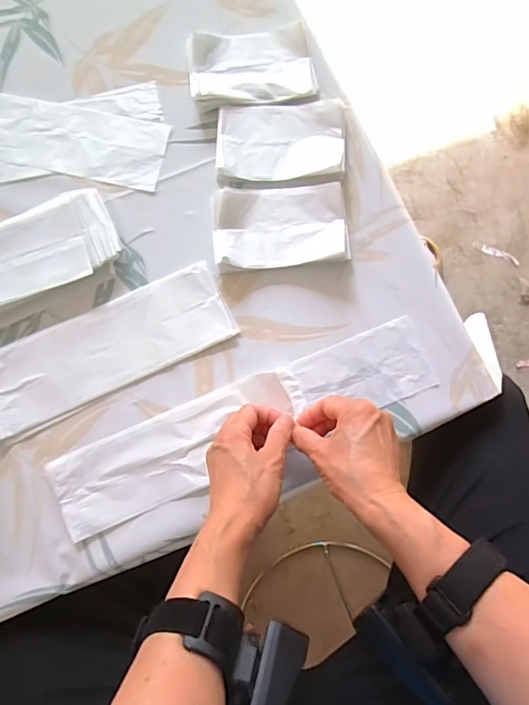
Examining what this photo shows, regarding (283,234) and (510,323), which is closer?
(283,234)

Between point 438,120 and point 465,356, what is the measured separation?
0.75 metres

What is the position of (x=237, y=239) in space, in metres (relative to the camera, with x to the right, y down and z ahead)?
(-0.027, -0.111, 0.477)

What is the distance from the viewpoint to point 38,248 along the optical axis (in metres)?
0.47

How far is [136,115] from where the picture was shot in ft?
1.67

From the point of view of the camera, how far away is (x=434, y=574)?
1.006 ft

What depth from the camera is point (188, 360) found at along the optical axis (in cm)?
47.3

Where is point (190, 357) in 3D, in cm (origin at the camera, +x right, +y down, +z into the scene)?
(-7.2, 0.5, 47.1)

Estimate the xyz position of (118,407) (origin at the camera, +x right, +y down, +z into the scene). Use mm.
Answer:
(-142, 53, 469)

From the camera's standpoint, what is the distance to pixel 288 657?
11.92 inches

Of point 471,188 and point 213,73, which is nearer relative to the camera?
point 213,73

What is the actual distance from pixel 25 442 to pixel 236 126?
37.3 cm

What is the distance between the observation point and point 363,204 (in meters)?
0.49

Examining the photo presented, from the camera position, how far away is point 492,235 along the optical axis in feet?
3.02

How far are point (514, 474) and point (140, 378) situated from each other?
372 mm

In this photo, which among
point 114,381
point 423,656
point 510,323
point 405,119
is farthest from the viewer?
point 405,119

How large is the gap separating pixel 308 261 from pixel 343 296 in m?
0.05

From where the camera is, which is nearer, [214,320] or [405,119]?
[214,320]

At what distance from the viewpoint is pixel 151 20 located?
52.3 centimetres

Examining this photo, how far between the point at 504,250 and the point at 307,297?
624 millimetres

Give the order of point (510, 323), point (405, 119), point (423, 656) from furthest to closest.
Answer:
point (405, 119)
point (510, 323)
point (423, 656)

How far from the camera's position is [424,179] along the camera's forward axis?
0.95 m

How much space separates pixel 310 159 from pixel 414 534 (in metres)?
0.36
